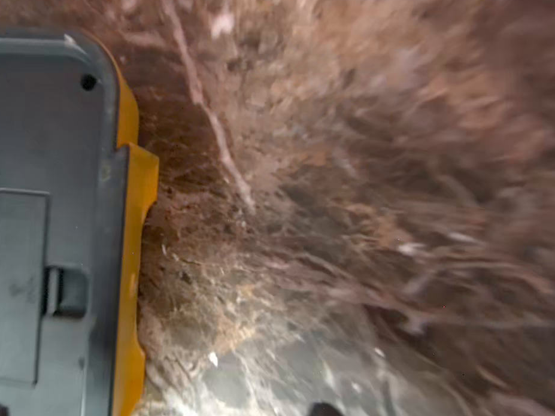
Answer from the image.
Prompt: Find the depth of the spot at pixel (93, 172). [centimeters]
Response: 10.7 centimeters

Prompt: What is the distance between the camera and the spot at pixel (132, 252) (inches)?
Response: 4.5 inches

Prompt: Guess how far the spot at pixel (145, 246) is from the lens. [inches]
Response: 5.9 inches

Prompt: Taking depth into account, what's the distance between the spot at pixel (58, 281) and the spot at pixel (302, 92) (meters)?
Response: 0.094 meters

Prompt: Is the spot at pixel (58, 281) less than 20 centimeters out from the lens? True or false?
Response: True

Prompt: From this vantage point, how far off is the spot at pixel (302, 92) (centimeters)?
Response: 13.8 centimeters

